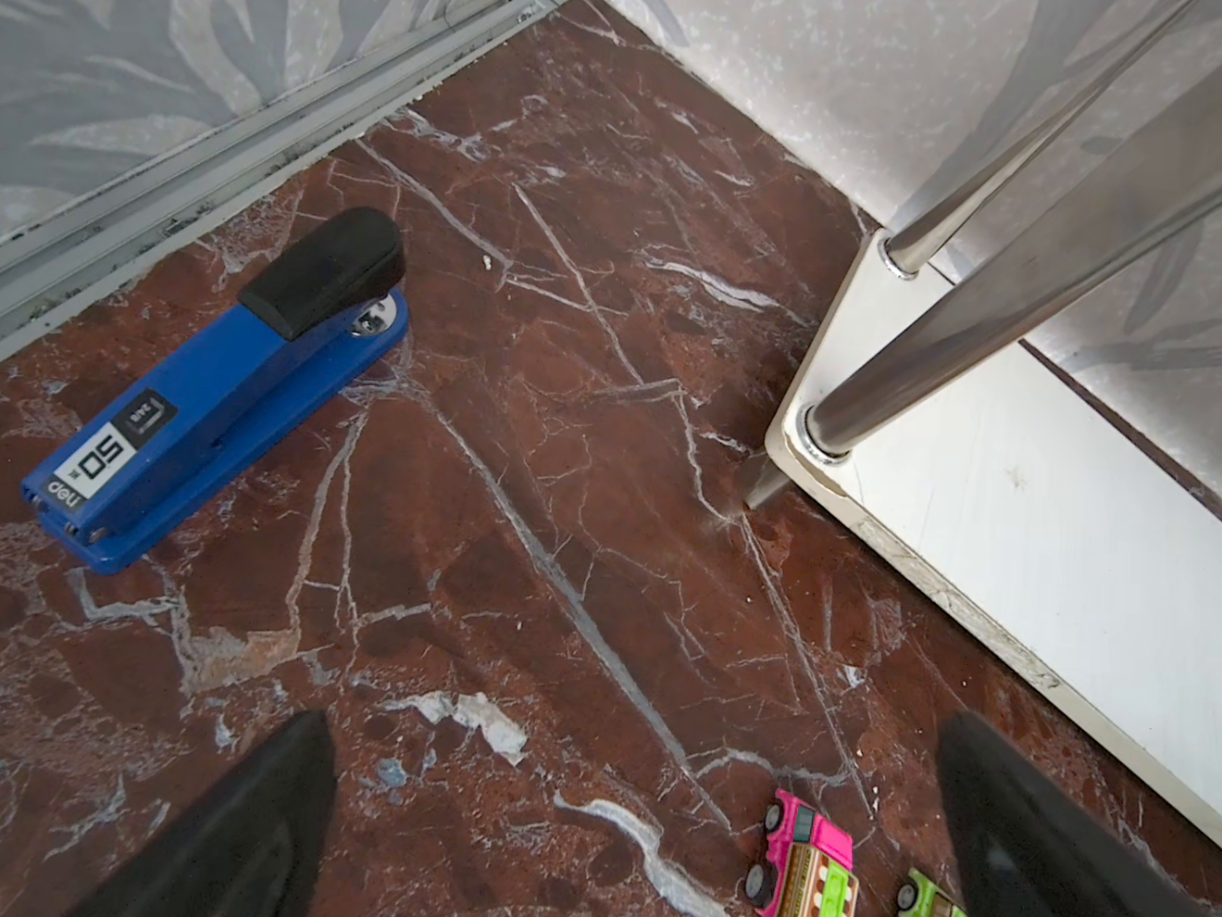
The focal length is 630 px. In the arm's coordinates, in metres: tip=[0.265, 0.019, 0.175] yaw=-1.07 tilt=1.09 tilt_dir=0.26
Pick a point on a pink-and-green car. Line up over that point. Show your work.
Pink-and-green car: pixel (802, 886)
Spot straight below the gripper: (434, 799)
Error right in the picture: about 0.131 m
Error up in the picture: about -0.026 m
Picture right, in the arm's axes = (cos(yaw), sin(yaw)) = (cos(-1.07), sin(-1.07)) = (0.480, -0.877)
Picture up, in the arm's axes = (-sin(yaw), cos(yaw)) = (0.877, 0.480)
Move = error right * picture right + error up * picture up = 0.131 * (0.480, -0.877) + (-0.026) * (0.877, 0.480) = (0.040, -0.127) m
Target = tip + move = (0.265, 0.019) + (0.040, -0.127) = (0.305, -0.108) m
Length of the move = sqrt(0.040^2 + (-0.127)^2) = 0.133 m
Lined up to begin with (within 0.02 m)? 0.133 >= 0.02, so no
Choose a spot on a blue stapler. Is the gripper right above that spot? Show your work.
Blue stapler: pixel (320, 315)
Spot straight below the gripper: (434, 799)
Error right in the picture: about -0.075 m
Error up in the picture: about 0.142 m
Picture right, in the arm's axes = (cos(yaw), sin(yaw)) = (cos(-1.07), sin(-1.07)) = (0.480, -0.877)
Picture up, in the arm's axes = (-sin(yaw), cos(yaw)) = (0.877, 0.480)
Move = error right * picture right + error up * picture up = -0.075 * (0.480, -0.877) + 0.142 * (0.877, 0.480) = (0.089, 0.134) m
Target = tip + move = (0.265, 0.019) + (0.089, 0.134) = (0.354, 0.153) m
Length of the move = sqrt(0.089^2 + 0.134^2) = 0.161 m
Lined up (within 0.02 m)? 0.161 >= 0.02, so no
